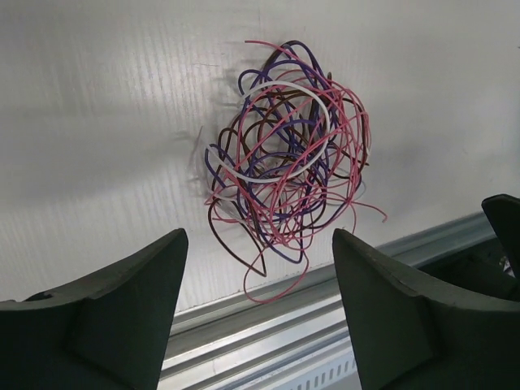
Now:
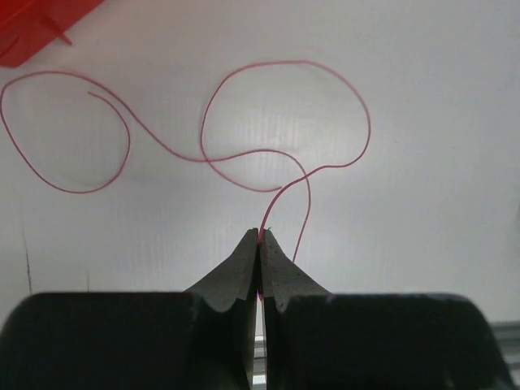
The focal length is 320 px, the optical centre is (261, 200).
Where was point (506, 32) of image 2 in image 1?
out of view
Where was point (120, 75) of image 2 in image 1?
out of view
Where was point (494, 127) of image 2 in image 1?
[236, 28]
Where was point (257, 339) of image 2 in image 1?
moved
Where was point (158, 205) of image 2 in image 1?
out of view
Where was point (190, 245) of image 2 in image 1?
out of view
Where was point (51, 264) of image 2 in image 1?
out of view
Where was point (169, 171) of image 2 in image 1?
out of view
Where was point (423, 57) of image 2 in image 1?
out of view
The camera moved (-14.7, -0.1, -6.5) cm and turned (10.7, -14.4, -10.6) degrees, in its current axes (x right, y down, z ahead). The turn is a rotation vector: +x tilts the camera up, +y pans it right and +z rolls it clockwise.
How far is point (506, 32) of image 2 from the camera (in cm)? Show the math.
Match in image 1: out of view, so can't triangulate
Depth ≈ 25.1 cm
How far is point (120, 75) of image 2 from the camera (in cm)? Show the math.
Match in image 1: out of view, so can't triangulate
Depth ≈ 21.4 cm
